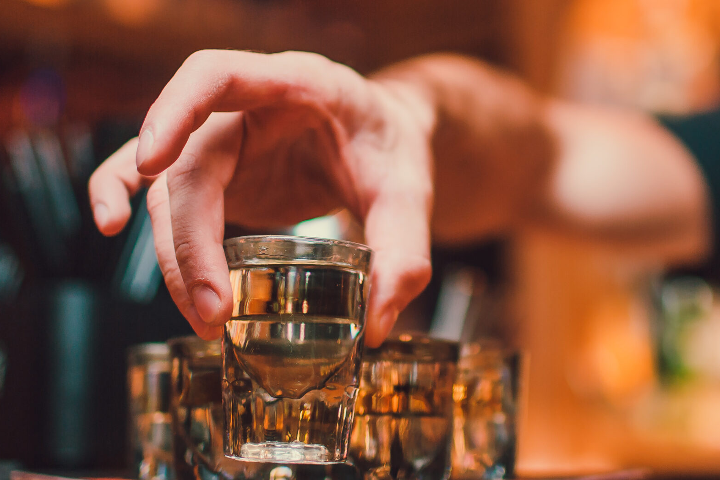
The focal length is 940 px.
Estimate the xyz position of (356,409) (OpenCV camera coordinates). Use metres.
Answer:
(0.00, 0.08, 0.47)

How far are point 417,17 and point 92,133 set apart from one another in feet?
6.55

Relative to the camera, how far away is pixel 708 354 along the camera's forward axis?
2.04 metres

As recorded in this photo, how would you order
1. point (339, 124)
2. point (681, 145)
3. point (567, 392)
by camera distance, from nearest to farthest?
1. point (339, 124)
2. point (681, 145)
3. point (567, 392)

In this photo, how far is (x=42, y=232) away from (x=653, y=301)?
63.2 inches

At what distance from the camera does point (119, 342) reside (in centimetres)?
84

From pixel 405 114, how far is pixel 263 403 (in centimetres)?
23

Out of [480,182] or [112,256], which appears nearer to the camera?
[112,256]

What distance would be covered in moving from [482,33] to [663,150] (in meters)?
1.34

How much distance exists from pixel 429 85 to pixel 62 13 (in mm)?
1389

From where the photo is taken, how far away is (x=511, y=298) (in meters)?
2.28

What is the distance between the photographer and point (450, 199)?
0.97 meters

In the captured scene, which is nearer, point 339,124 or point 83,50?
point 339,124

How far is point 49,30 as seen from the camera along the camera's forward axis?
2.00 meters

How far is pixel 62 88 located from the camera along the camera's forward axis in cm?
213

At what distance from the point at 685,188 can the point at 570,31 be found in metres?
0.86

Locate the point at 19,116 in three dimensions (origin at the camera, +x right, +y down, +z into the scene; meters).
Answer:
(-0.74, -0.27, 2.03)

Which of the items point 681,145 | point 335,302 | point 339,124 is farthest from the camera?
point 681,145

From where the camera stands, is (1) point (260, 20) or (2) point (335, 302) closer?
(2) point (335, 302)

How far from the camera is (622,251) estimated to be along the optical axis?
1.42m

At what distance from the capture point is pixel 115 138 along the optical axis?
2.63 ft

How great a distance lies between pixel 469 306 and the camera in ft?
4.39

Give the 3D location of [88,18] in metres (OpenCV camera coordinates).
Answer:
(-0.58, -0.47, 2.00)
